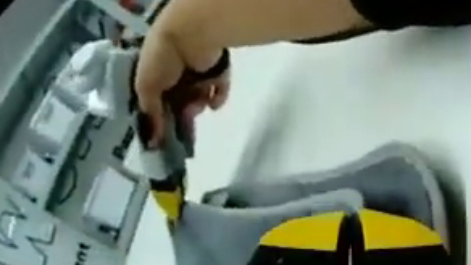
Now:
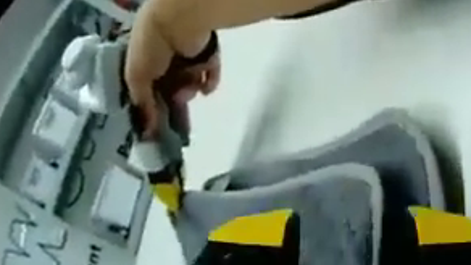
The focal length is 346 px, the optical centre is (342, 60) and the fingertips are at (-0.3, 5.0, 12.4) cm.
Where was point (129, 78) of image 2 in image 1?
[139, 87]
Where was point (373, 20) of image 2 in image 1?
[381, 51]
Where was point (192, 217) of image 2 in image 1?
[189, 228]
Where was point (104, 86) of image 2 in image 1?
[113, 92]
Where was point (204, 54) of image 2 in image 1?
[214, 69]
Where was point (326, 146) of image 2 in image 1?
[330, 172]
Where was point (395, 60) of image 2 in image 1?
[402, 92]
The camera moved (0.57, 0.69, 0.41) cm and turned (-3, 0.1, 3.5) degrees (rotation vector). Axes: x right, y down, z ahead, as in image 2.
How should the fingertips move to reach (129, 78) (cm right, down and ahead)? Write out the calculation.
Match in image 1: (139, 87)
Lens distortion: noticeable, but triangulation still works here
Corrected for the turn = (139, 87) rotated by (3, -0.1, -3.5) degrees = (140, 81)
Shift in x = 140 - 129 = 11 px
Pixels from centre = 140 - 342 = -202 px
Depth = (focal length * move right - pixels from centre * move ahead) / shift = (346 * 0.57 - (-202) * 0.41) / 11 = (197.22 - (-82.82)) / 11 = 280.04 / 11 = 25.5 cm
Right of the camera: about -18.2 cm
Down from the camera: about 1.5 cm
Offset = (right, down, depth) - fingertips = (-18.2, 1.5, 25.5) - (-0.3, 5.0, 12.4) = (-17.9, -3.5, 13.1) cm
Between the fingers? no
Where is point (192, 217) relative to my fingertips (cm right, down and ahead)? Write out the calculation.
Match in image 1: (189, 228)
Lens distortion: too large to triangulate
Depth: about 29.5 cm
Right of the camera: about -14.9 cm
Down from the camera: about 15.5 cm
Offset = (right, down, depth) - fingertips = (-14.9, 15.5, 29.5) - (-0.3, 5.0, 12.4) = (-14.6, 10.5, 17.1) cm
Between the fingers? no
